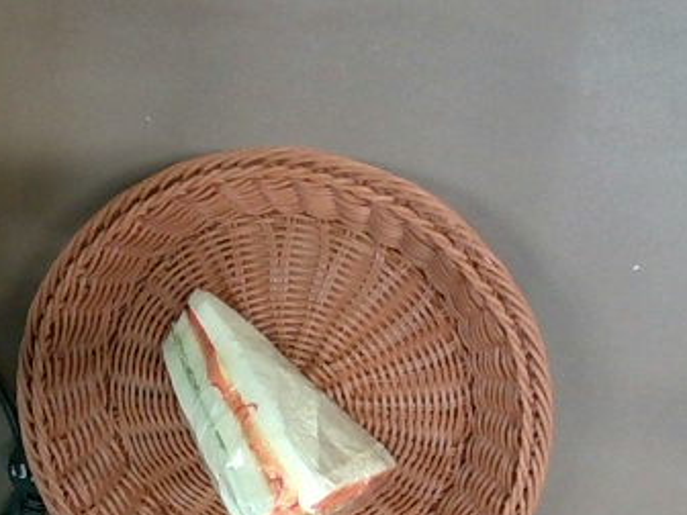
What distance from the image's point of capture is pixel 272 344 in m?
0.453

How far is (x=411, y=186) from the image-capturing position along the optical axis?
0.397m

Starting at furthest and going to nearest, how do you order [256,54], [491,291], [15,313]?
[15,313] → [256,54] → [491,291]

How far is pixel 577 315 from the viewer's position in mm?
456

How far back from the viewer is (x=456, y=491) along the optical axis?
460mm

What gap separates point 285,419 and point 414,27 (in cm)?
22.0

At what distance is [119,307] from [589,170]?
0.278 m

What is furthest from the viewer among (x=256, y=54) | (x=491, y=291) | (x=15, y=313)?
(x=15, y=313)

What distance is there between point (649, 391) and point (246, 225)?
0.251 m

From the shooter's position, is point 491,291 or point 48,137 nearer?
point 491,291

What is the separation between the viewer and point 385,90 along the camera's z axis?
446 millimetres

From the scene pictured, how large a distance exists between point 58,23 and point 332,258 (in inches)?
8.02

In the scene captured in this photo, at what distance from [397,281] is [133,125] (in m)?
0.175

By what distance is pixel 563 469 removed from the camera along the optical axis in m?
0.471

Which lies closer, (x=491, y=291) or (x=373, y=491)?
(x=491, y=291)

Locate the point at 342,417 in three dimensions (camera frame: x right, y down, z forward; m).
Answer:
(-0.001, 0.089, 0.434)

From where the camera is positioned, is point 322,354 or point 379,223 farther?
point 322,354

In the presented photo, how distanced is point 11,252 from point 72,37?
132 millimetres

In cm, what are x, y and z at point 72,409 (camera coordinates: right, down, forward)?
(-16.0, 9.0, 45.5)

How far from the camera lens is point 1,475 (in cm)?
50.2

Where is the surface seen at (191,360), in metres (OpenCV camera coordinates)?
(-0.083, 0.057, 0.426)

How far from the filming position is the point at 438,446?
45.9 cm

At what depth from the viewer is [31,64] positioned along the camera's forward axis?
1.503 ft
